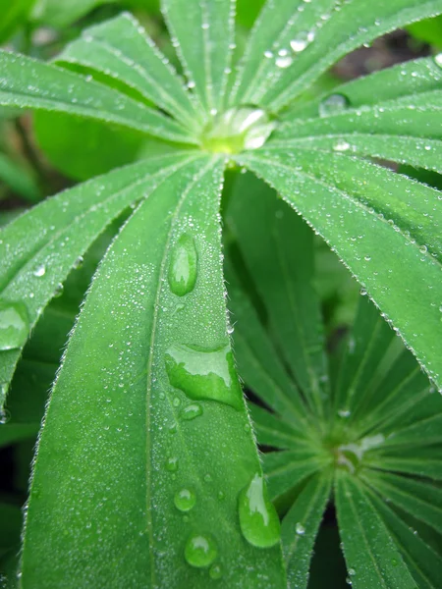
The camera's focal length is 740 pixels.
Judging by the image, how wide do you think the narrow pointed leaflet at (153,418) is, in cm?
2.1 cm
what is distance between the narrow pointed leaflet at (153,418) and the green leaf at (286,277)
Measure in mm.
46 mm
